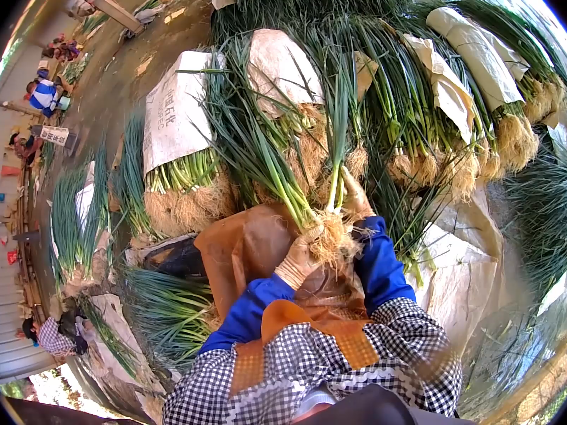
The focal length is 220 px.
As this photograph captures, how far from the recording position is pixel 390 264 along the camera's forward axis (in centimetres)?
42.9

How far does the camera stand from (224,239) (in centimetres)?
54.7

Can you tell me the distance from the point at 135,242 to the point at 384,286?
1092mm

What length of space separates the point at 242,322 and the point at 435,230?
75.6 cm

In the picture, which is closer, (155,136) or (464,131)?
(464,131)

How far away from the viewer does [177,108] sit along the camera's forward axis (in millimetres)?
664

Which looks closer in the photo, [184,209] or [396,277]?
[396,277]

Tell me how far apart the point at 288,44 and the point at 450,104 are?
619 mm

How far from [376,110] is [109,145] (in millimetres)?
1852

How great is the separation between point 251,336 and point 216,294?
0.202 meters

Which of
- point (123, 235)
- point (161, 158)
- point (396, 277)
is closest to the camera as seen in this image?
point (396, 277)

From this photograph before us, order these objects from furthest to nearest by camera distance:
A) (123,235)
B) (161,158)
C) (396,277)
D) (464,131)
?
(123,235) > (161,158) > (464,131) > (396,277)

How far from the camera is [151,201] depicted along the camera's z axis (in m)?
0.683

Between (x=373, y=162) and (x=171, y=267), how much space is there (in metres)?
0.983

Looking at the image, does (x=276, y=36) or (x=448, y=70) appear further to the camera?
(x=276, y=36)

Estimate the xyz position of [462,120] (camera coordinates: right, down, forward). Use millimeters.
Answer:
(571, -298, 470)

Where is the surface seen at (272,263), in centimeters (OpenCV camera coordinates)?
(-2.6, 11.7, 49.6)

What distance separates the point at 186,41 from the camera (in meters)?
1.105

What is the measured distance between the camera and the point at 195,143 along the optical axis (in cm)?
65.9

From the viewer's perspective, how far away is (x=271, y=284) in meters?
0.436

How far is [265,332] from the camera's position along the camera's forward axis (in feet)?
0.967

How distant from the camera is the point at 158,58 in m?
1.197

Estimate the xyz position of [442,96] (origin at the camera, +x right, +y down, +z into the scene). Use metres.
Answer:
(0.489, -0.362, 0.466)
